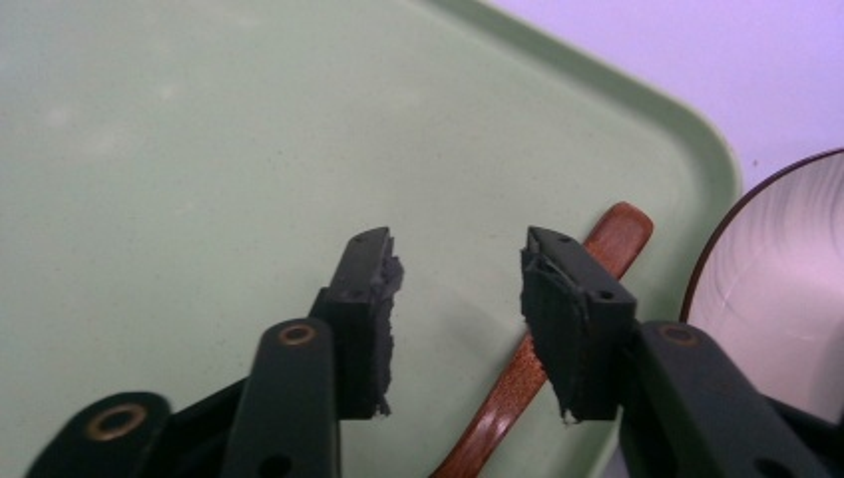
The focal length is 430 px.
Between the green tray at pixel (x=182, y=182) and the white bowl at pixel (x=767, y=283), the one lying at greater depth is the green tray.
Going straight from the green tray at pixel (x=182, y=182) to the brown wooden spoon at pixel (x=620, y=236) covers 0.16 metres.
